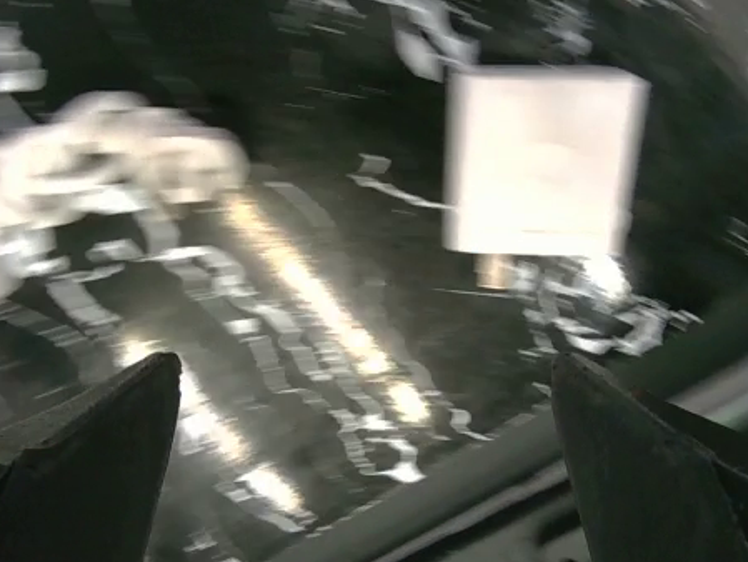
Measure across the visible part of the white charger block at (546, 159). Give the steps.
Real span ≈ 5.8 cm
Opposite edges: (544, 254), (549, 67)
Span in pixels = √((549 - 544)² + (254 - 67)²) = 187 px
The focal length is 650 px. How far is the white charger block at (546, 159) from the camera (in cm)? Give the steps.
Distance = focal length × real span / span in pixels = 650 × 5.8 / 187 = 20.2 cm
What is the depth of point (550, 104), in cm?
19.4
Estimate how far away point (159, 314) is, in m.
0.270
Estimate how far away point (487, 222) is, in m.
0.211
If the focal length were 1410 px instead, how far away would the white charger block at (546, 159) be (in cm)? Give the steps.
Distance = focal length × real span / span in pixels = 1410 × 5.8 / 187 = 43.7 cm
